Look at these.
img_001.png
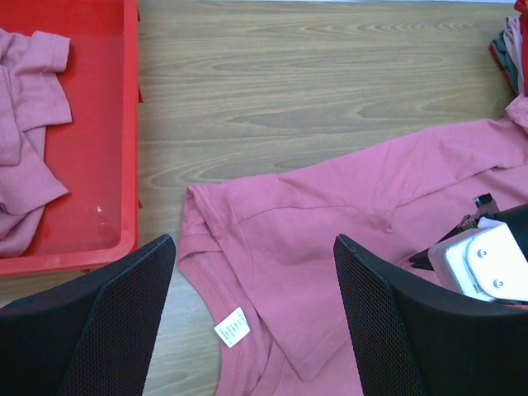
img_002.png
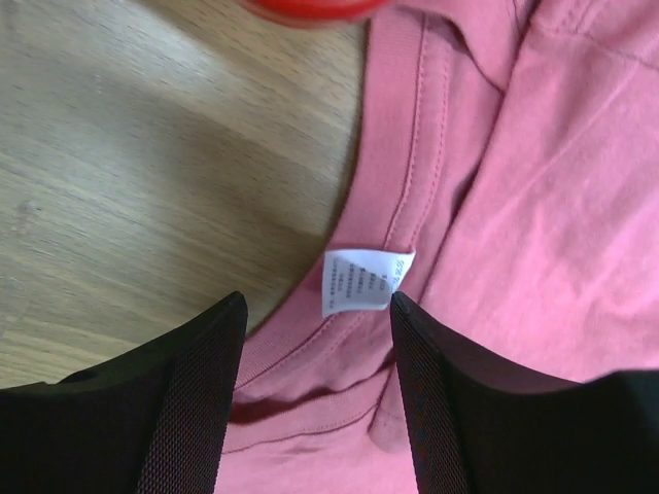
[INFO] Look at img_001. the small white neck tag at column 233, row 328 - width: 1.2 inches
